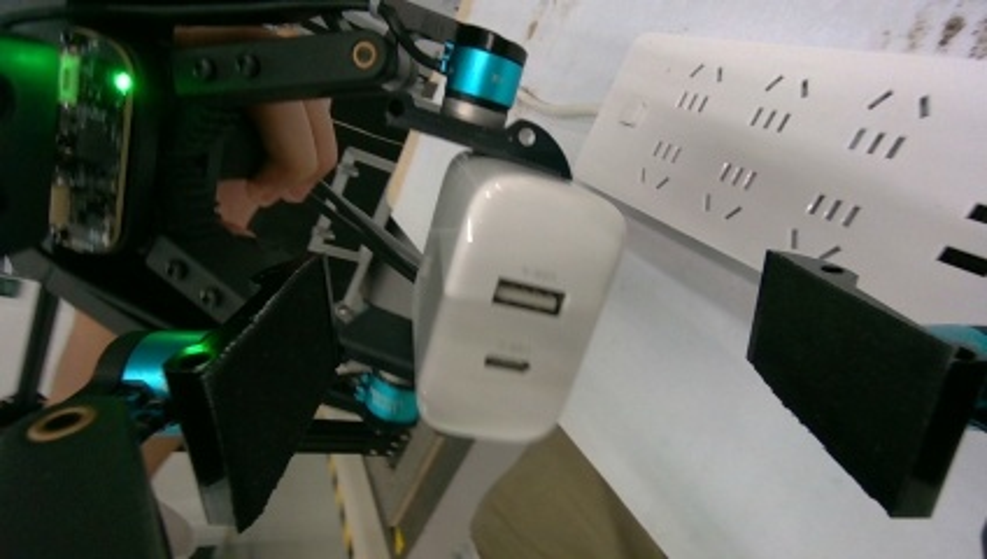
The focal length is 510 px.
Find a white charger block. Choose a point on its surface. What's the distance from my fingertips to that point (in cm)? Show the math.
Where the fingertips would meet: at (532, 308), depth ~ 11.2 cm
White charger block: at (524, 236), depth ~ 6.7 cm
Ahead = object depth - fingertip depth = 6.7 - 11.2 = -4.5 cm
Right of the fingertips ~ -0.5 cm
Down from the fingertips ~ -1.2 cm
Total distance = sqrt(ahead**2 + right**2 + down**2) = sqrt((-4.5)**2 + (-0.5)**2 + (-1.2)**2) = 4.7 cm
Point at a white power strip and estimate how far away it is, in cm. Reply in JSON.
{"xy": [799, 150], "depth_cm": 19.2}
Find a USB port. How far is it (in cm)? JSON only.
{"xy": [515, 294], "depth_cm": 7.0}
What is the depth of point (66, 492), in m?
0.061
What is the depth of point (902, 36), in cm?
19.8
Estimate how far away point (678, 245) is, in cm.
26.0
